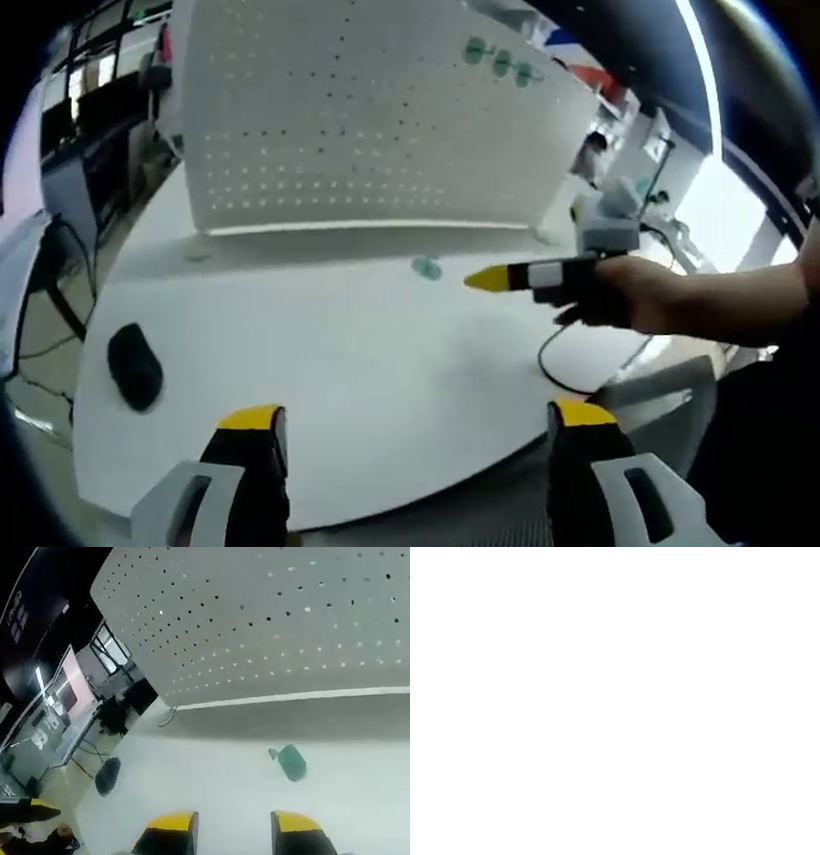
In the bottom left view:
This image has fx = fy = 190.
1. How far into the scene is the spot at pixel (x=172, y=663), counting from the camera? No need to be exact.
35 cm
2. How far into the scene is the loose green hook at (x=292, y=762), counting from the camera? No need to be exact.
18 cm
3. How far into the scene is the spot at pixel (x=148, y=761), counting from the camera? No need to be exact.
36 cm
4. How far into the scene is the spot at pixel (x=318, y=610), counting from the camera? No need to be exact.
17 cm
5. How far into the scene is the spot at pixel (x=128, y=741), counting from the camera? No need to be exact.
50 cm
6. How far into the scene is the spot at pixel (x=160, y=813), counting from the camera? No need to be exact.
23 cm
